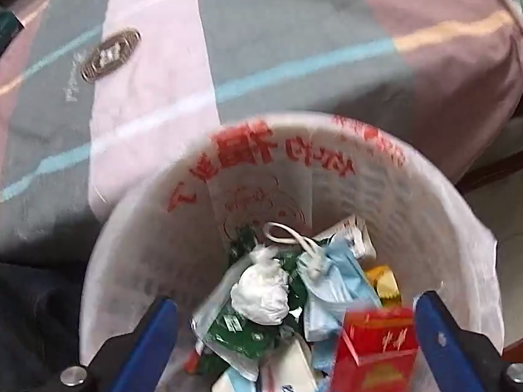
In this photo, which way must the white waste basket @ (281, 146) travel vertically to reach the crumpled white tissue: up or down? down
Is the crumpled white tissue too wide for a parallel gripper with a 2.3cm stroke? yep
